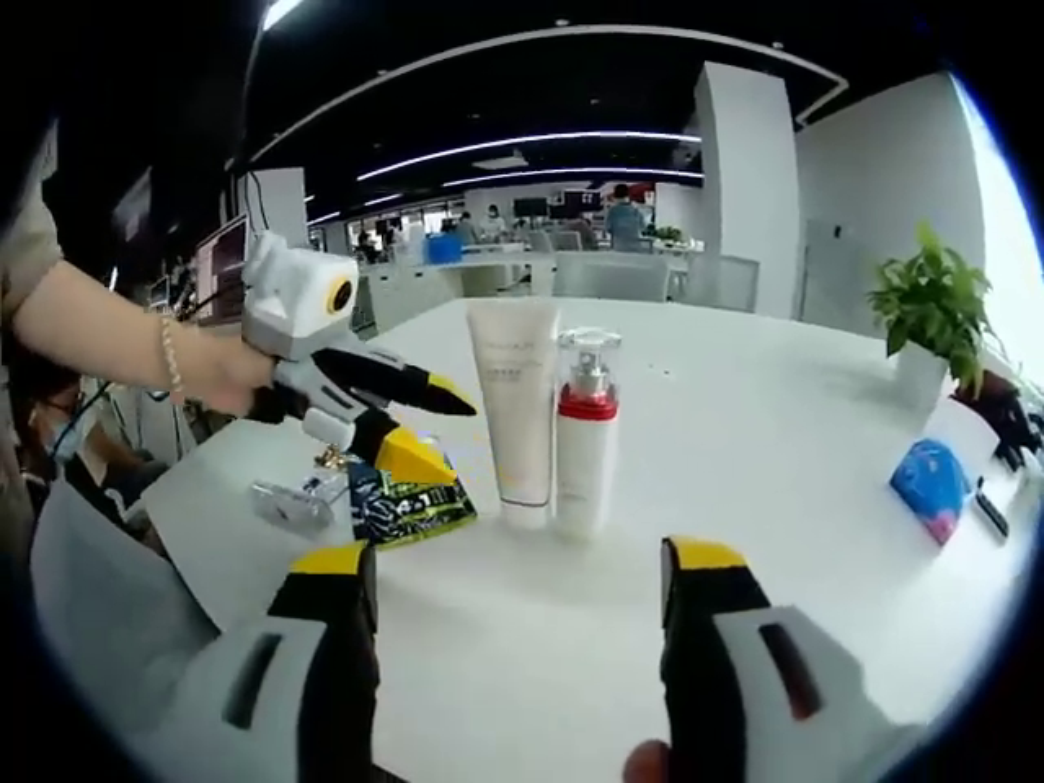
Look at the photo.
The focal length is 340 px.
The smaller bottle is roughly 4 cm across.
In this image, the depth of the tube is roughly 21 cm.
